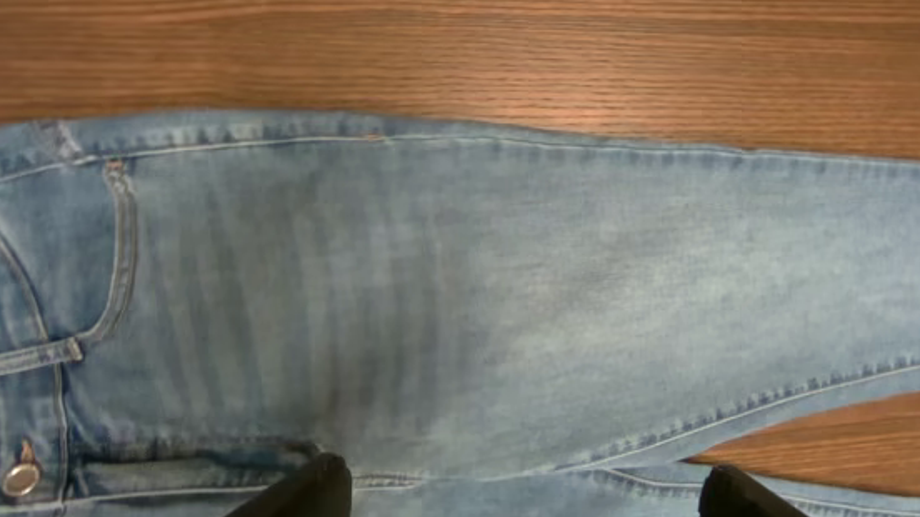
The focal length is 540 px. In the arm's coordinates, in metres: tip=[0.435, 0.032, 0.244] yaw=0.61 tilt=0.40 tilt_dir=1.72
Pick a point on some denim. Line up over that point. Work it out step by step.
Denim: at (507, 309)
Going straight down, the gripper lands at: (454, 303)
Offset right in the picture: about 0.034 m
Offset up in the picture: about -0.004 m
Picture right, in the arm's axes = (cos(yaw), sin(yaw)) = (cos(0.61), sin(0.61)) = (0.820, 0.573)
Picture up, in the arm's axes = (-sin(yaw), cos(yaw)) = (-0.573, 0.820)
Move = offset right * picture right + offset up * picture up = 0.034 * (0.820, 0.573) + (-0.004) * (-0.573, 0.820) = (0.030, 0.016) m
Target = tip + move = (0.435, 0.032) + (0.030, 0.016) = (0.465, 0.048) m
Distance to move = sqrt(0.030^2 + 0.016^2) = 0.034 m
Already lined up (within 0.02 m)? 0.034 >= 0.02, so no
